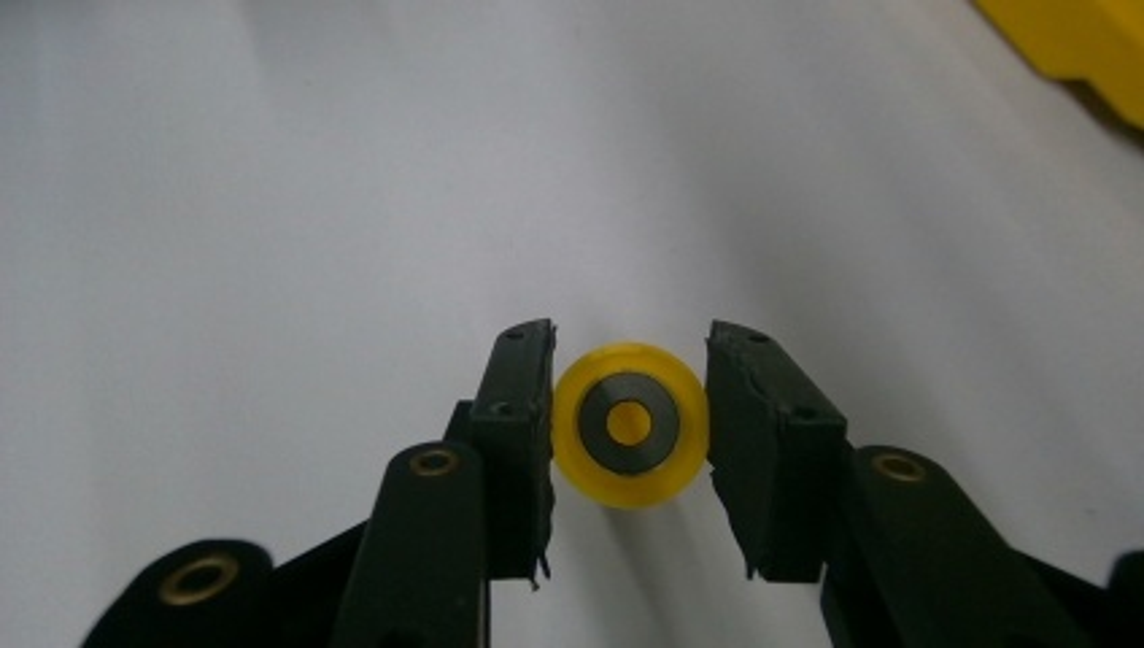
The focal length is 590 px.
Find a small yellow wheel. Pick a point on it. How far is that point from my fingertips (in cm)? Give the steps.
Where the fingertips would meet: at (617, 358), depth ≈ 11.2 cm
Small yellow wheel: at (630, 400), depth ≈ 8.6 cm
Ahead = object depth − fingertip depth = 8.6 − 11.2 = -2.6 cm
Right of the fingertips ≈ 0.0 cm
Down from the fingertips ≈ 0.5 cm
Straight-line distance = √(ahead² + right² + down²) = √((-2.6)² + 0.0² + 0.5²) = 2.6 cm
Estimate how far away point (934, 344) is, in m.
0.139
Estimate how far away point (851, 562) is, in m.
0.065
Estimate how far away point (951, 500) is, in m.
0.061
